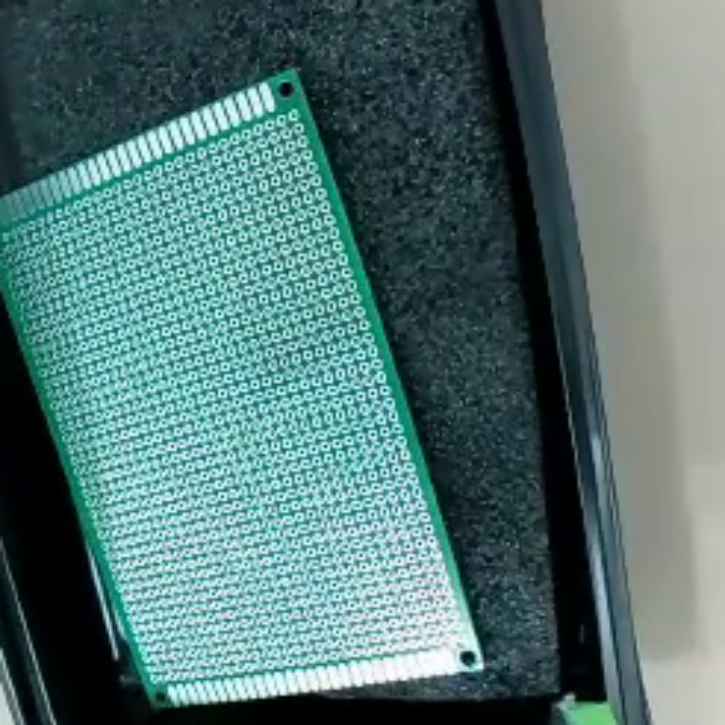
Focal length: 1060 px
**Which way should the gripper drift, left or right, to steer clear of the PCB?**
right

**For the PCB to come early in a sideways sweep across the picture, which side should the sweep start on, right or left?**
left

